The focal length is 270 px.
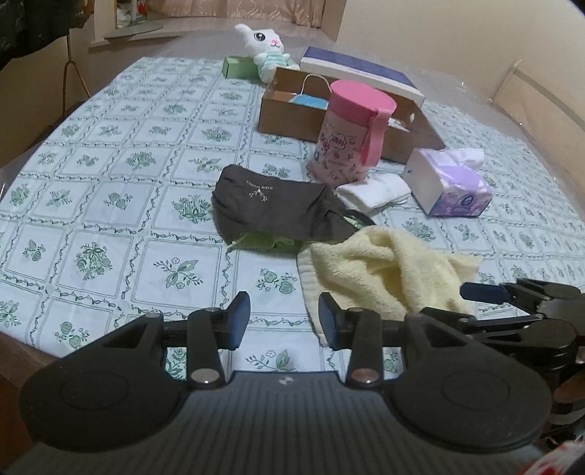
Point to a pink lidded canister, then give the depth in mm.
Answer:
(351, 135), 320 mm

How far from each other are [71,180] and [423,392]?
0.44 meters

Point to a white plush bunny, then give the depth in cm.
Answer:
(263, 46), 53.8 cm

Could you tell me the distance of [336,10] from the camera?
1206 millimetres

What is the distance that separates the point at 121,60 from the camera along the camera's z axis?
1.16 meters

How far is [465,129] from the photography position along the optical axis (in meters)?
0.68

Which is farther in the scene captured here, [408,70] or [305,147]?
[408,70]

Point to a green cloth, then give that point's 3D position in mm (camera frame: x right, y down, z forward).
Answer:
[267, 241], at (-19, 11, 284)

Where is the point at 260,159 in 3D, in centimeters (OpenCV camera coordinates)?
(-3.7, -10.7, 39.1)

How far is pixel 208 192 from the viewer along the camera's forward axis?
33.1 cm

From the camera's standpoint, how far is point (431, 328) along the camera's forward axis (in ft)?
0.26

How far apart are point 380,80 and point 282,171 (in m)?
0.48

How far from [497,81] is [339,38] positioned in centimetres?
118.7

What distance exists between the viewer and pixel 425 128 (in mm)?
488

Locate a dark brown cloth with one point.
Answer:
(270, 205)

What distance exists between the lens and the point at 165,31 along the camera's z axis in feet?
3.65

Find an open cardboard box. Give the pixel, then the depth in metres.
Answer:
[289, 113], 0.408 metres

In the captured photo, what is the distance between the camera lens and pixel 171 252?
0.877 ft

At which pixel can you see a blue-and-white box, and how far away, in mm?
[362, 73], 629 mm

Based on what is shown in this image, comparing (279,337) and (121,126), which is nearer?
(279,337)

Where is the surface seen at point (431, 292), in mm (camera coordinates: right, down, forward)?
(153, 64, 252)

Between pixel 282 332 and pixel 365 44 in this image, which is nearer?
pixel 282 332

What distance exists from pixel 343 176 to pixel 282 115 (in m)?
0.15
